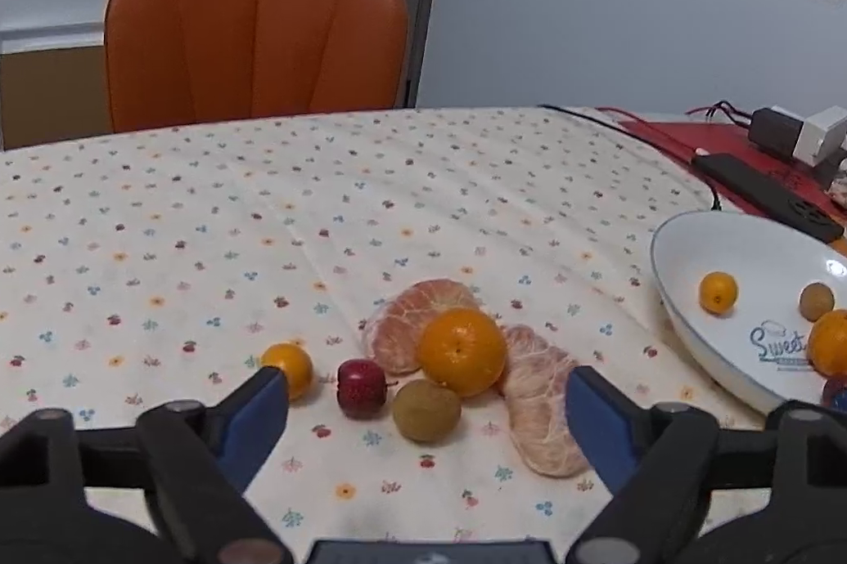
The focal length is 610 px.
Query: Verify: width of the brown fruit at pixel (426,409) > 6 cm? (Y/N)
Result: N.
Query: How far is the larger orange at pixel (461,350) from the white plate at pixel (683,250)? No need to be exact.
Result: ~18 cm.
Query: distance between the small orange fruit at pixel (718,292) and the worktop at pixel (69,259)? No need to be exact.
Result: ~38 cm.
Query: Report the depth value at the brown fruit at pixel (426,409). No need to be exact.
Result: ~23 cm.
